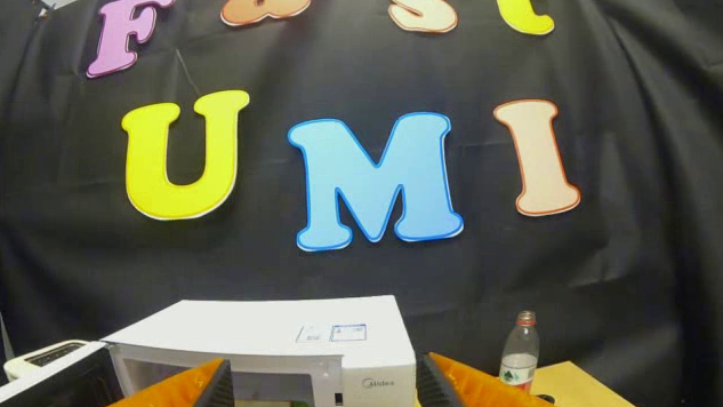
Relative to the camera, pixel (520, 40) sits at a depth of 797 mm.
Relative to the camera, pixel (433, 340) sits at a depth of 706 mm.
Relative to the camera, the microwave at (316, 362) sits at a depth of 365 mm.
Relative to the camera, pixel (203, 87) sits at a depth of 757 mm.
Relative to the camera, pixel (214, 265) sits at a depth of 704 mm.
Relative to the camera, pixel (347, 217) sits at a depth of 737 mm.
